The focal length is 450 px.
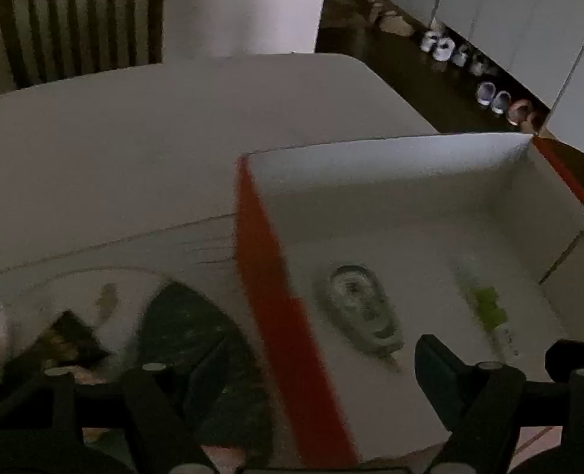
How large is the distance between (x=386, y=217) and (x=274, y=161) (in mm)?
132

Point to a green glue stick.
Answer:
(492,310)

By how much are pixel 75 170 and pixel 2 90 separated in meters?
0.95

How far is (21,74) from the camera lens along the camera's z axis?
3.346 feet

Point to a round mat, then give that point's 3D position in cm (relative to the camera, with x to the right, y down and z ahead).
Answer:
(100, 294), at (-16.0, 4.7, 34.5)

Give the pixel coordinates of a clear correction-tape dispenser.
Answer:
(364,310)

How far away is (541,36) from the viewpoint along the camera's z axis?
1825 mm

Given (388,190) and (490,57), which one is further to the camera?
(490,57)

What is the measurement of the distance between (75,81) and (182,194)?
28.0 cm

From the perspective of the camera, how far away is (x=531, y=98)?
2.07 meters

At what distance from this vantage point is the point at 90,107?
0.50m

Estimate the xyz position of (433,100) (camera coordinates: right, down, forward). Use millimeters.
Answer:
(697, -681, 2063)

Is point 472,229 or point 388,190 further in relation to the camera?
point 472,229

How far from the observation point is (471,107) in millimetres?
2077

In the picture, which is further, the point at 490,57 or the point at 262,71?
the point at 490,57

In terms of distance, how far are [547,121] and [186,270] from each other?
217.2 cm

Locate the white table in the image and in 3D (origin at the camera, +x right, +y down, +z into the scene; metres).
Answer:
(60,151), at (-0.262, -0.095, 0.447)

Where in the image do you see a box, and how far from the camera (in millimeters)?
[261, 257], 298 millimeters

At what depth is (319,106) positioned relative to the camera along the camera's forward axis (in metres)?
0.55

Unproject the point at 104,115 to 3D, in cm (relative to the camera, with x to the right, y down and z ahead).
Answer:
(-22.9, -14.7, 49.3)

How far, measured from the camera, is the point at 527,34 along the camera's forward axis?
190.7 cm

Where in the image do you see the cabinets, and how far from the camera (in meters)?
[536, 30], 1.844 meters

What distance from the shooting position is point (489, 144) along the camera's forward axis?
0.36 metres
